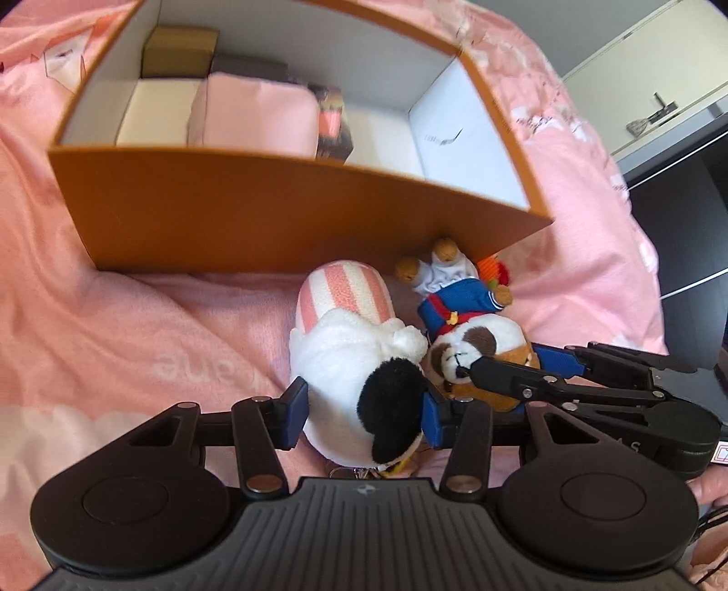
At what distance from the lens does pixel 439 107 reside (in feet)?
1.039

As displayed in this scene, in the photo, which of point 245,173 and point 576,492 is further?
point 245,173

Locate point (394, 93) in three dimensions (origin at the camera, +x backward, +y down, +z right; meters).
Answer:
(-0.332, -0.239, 0.034)

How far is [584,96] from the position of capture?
5.664ft

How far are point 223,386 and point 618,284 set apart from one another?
1.261 ft

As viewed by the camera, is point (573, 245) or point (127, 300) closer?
point (127, 300)

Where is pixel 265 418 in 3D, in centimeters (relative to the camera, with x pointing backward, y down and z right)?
(-10.3, 3.7, -3.2)

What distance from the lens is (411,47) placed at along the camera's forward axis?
0.269 m

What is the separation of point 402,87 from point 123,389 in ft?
1.251

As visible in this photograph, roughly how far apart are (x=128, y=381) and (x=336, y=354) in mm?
119

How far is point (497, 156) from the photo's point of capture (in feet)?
0.855

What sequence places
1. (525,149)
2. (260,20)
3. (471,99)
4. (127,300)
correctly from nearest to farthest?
1. (127,300)
2. (260,20)
3. (471,99)
4. (525,149)

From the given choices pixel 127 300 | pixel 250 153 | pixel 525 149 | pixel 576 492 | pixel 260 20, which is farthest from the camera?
pixel 525 149

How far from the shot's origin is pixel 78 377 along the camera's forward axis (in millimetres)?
129

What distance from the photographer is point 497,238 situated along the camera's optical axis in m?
0.239

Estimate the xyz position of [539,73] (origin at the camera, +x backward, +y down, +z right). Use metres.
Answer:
(-0.881, -0.820, 0.621)

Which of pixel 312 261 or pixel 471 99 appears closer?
pixel 312 261

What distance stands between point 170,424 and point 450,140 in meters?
0.334

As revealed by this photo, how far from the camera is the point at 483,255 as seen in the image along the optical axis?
270mm

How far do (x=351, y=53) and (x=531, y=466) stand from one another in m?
0.354

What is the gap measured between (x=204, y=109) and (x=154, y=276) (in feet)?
0.363

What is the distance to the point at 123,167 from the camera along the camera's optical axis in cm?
9.9

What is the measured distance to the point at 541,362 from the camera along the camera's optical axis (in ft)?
0.656
